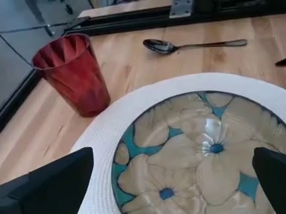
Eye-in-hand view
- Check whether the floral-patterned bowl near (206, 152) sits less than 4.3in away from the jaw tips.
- No.
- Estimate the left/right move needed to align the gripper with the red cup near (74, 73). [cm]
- 12.7cm left.
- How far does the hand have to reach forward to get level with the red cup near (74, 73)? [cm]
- 21.6cm.
